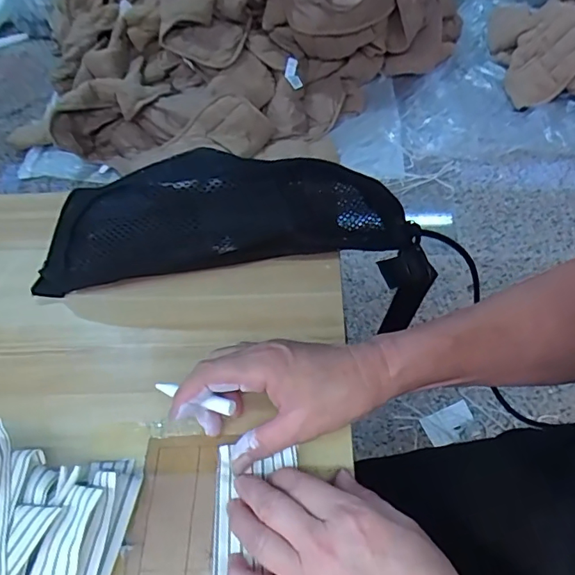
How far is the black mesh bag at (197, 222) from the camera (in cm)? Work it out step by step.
Edges: (34, 283), (411, 231)
True span: about 30.8 cm
Span in the image = sqrt((411 - 34)^2 + (283 - 231)^2) = 381 px
Focal length: about 500 px
Depth = focal length * true span / span in the image = 500 * 30.8 / 381 = 40.4 cm
